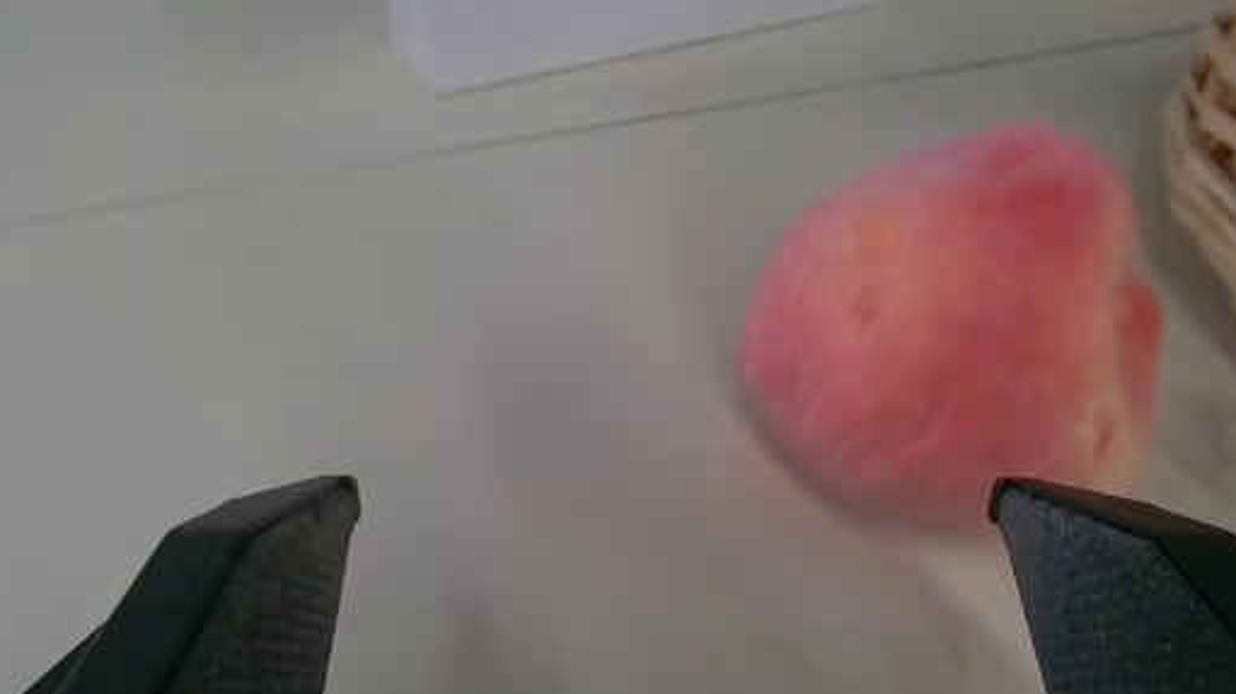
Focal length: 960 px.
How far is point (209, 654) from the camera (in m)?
0.07
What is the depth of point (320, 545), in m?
0.09
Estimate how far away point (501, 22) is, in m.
0.28
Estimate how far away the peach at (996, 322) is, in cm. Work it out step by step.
Physical span: about 6.2 cm
Opposite edges: (749, 384), (1146, 285)
Span in the image = sqrt((1146 - 749)^2 + (384 - 285)^2) = 409 px
Depth = focal length * physical span / span in the image = 960 * 6.2 / 409 = 14.6 cm
